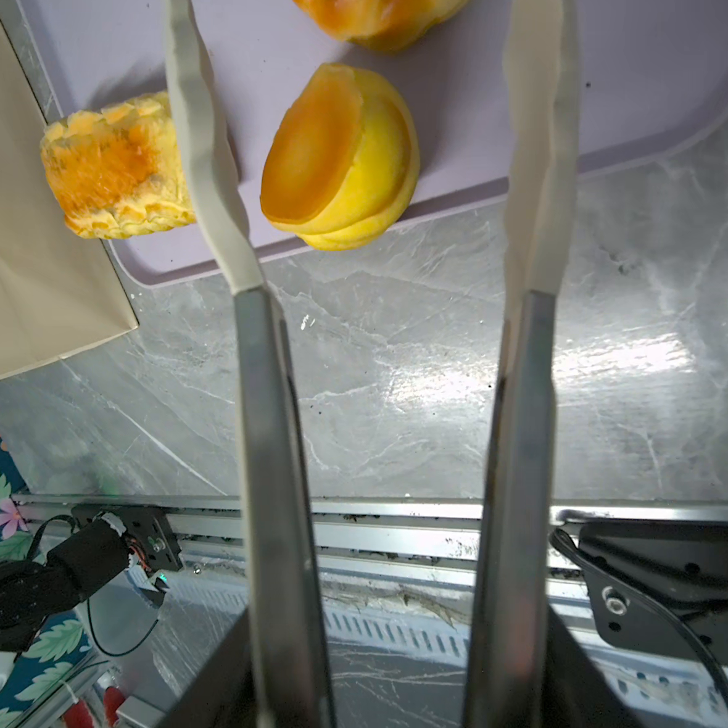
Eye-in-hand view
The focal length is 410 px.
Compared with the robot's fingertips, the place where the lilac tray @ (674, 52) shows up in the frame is higher.
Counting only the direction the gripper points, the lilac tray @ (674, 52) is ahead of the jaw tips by 11.3 centimetres.
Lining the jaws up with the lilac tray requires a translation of 10.1 centimetres right and 11.0 centimetres up.
